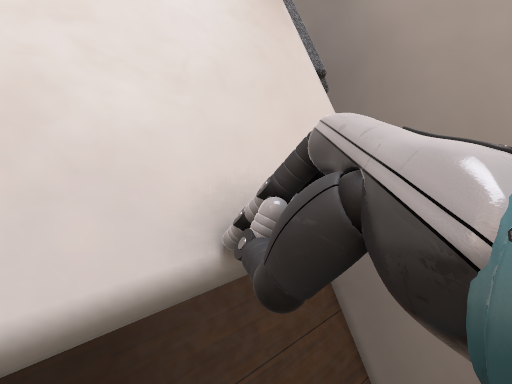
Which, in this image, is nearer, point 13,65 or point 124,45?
point 13,65

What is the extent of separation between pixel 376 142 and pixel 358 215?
0.024m

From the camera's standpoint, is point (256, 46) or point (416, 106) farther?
point (416, 106)

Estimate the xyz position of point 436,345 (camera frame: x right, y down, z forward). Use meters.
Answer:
(0.604, 0.513, 0.905)

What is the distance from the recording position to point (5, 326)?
0.111 meters

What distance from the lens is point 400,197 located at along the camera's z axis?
0.064 meters

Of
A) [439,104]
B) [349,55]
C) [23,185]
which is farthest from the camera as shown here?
[349,55]

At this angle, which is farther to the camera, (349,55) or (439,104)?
(349,55)

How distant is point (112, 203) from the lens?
150mm

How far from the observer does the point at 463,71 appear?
2.439 feet

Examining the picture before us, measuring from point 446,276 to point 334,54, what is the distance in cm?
115.6

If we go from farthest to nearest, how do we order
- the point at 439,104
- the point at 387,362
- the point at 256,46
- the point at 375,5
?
the point at 387,362 → the point at 375,5 → the point at 439,104 → the point at 256,46

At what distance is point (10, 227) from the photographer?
4.83 inches

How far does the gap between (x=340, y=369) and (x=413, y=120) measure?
0.970m

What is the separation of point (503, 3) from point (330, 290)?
1084 millimetres

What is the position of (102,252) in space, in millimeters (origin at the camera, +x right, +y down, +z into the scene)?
(-79, 31, 138)

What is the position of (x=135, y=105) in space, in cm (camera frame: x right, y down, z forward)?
(-8.0, -5.8, 18.0)

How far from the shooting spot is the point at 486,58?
2.306 ft

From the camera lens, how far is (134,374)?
0.722m

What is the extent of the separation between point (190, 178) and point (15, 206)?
89 millimetres

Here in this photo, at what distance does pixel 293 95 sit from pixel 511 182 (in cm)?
25.1

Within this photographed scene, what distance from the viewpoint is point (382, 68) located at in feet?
2.980

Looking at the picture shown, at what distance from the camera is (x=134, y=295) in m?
0.141
